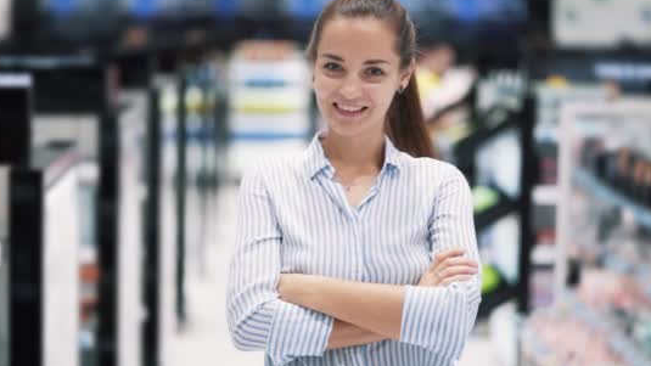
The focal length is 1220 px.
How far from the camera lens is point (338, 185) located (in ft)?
6.58

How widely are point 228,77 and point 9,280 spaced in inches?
409

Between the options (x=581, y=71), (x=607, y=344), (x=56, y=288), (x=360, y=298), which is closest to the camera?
(x=360, y=298)

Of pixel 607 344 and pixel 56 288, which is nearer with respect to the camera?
pixel 56 288

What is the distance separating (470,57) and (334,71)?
27.2ft

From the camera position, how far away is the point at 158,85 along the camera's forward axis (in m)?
6.58

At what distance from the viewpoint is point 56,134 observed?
204 inches

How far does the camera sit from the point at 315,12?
18.6 meters

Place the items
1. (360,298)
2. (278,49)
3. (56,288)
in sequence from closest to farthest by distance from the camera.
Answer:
(360,298), (56,288), (278,49)

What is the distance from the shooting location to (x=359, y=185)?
2053 mm

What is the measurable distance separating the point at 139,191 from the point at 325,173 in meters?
3.77

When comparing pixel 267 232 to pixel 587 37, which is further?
pixel 587 37

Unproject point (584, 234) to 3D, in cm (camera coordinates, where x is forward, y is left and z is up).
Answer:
(519, -111, -22)

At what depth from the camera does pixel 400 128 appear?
2215mm

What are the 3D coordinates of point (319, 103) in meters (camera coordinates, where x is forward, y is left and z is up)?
(2.04, 0.01, 0.13)

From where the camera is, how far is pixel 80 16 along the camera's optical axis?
750 inches

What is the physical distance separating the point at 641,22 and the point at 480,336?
12.2 meters

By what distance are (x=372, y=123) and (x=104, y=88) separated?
10.4 ft

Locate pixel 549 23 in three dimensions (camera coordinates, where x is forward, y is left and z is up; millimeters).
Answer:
(18768, -3458, 2462)

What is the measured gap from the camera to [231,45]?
14.8 metres

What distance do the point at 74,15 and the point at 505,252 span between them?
50.1 ft

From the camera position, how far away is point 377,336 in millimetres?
1974

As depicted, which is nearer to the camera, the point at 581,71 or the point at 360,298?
the point at 360,298
